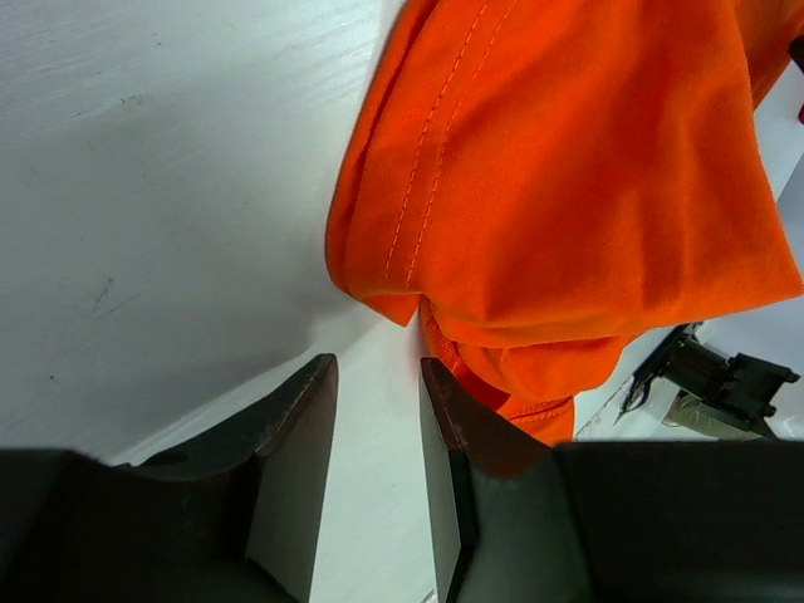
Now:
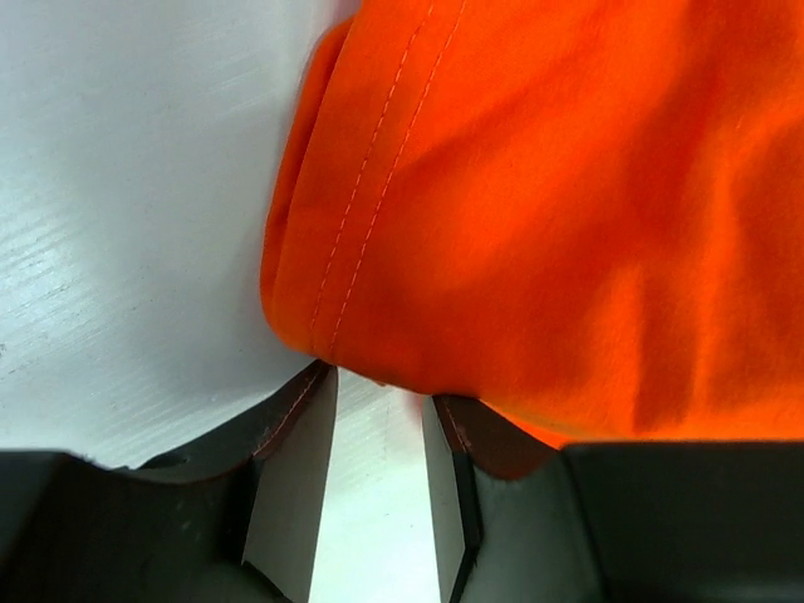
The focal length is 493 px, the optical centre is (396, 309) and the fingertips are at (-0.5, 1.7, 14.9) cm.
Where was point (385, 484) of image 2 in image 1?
[383, 438]
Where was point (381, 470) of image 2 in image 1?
[380, 423]
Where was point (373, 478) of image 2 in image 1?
[373, 431]
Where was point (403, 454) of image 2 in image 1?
[401, 404]
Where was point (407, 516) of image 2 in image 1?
[403, 476]
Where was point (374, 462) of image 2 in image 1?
[379, 414]
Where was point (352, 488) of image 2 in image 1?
[358, 441]
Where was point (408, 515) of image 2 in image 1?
[404, 475]
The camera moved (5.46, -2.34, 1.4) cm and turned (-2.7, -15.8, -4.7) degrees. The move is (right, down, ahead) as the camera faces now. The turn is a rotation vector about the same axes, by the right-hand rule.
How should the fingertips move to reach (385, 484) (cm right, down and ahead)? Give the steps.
Same point in image 1: (383, 438)
Lens distortion: small
With the camera's turn undone = (383, 438) rotated by (2.7, 15.8, 4.7) degrees = (511, 421)
Shift in x = 511 − 385 = 126 px
Pixels from centre = 511 − 396 = 115 px
Depth = (focal length × move right − pixels from centre × move ahead) ÷ shift = (493 × 5.46 − 115 × 1.4) ÷ 126 = (2691.78 − 161) ÷ 126 = 2530.78 ÷ 126 = 20.1 cm
Right of the camera = (x − centre x) × depth ÷ focal length = (385 − 396) × 20.1 ÷ 493 = -0.4 cm
Down from the camera = (y − centre y) × depth ÷ focal length = (484 − 309) × 20.1 ÷ 493 = 7.1 cm
Offset = (right, down, depth) − fingertips = (-0.4, 7.1, 20.1) − (-0.5, 1.7, 14.9) = (0.1, 5.4, 5.2) cm
Between the fingers? no
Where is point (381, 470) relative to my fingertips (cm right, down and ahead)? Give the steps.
Same point in image 1: (380, 423)
Lens distortion: small
With the camera's turn undone = (380, 423) rotated by (2.7, 15.8, 4.7) degrees = (509, 405)
Shift in x = 509 − 381 = 128 px
Pixels from centre = 509 − 396 = 113 px
Depth = (focal length × move right − pixels from centre × move ahead) ÷ shift = (493 × 5.46 − 113 × 1.4) ÷ 128 = (2691.78 − 158.2) ÷ 128 = 2533.58 ÷ 128 = 19.8 cm
Right of the camera = (x − centre x) × depth ÷ focal length = (381 − 396) × 19.8 ÷ 493 = -0.6 cm
Down from the camera = (y − centre y) × depth ÷ focal length = (470 − 309) × 19.8 ÷ 493 = 6.5 cm
Offset = (right, down, depth) − fingertips = (-0.6, 6.5, 19.8) − (-0.5, 1.7, 14.9) = (-0.1, 4.8, 4.9) cm
Between the fingers? no
